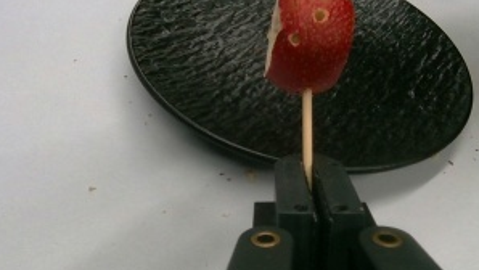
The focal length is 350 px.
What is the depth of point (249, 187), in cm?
16.6
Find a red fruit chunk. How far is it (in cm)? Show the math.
Location: (309, 36)
Endpoints: (279, 32), (350, 43)
Size in the image = sqrt((350 - 279)^2 + (43 - 32)^2) = 72 px
Actual size: about 1.9 cm
Depth = focal length * actual size / size in the image = 350 * 1.9 / 72 = 9.2 cm
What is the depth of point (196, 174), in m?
0.166
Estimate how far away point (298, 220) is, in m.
0.077
